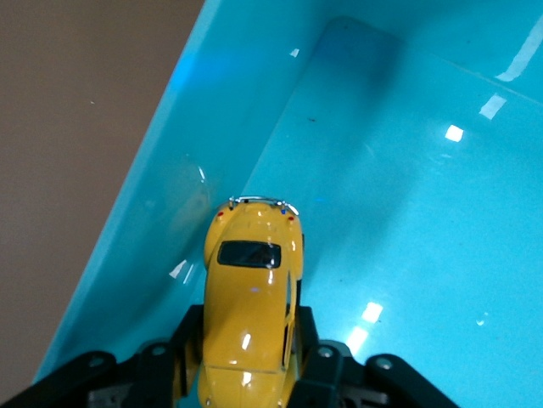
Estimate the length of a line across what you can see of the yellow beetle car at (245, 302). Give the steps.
Real size ≈ 3.9 cm
Edge pixels: (204, 300), (297, 305)
Size in the image = √((297 − 204)² + (305 − 300)²) = 93 px
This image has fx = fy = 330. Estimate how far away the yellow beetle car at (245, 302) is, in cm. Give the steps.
Depth = focal length × real size ÷ size in the image = 330 × 3.9 ÷ 93 = 13.8 cm
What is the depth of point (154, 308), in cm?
16.3
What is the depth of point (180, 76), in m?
0.088
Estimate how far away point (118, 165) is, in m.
0.202
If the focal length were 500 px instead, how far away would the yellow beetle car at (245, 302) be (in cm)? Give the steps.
Depth = focal length × real size ÷ size in the image = 500 × 3.9 ÷ 93 = 21.0 cm
